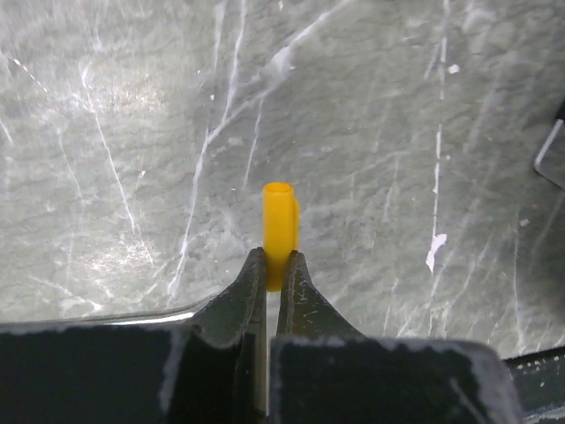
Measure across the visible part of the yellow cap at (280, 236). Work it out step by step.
True size ≈ 1.3 cm
Edges: (264, 236), (298, 236)
Size in the image = 298 - 264 = 34 px
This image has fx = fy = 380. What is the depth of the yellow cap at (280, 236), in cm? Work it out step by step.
Distance = focal length * true size / size in the image = 380 * 1.3 / 34 = 14.5 cm
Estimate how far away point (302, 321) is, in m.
0.080
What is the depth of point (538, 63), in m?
0.276
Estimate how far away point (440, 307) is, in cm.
31.6
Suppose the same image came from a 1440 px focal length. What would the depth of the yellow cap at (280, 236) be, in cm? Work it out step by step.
Distance = focal length * true size / size in the image = 1440 * 1.3 / 34 = 55.1 cm
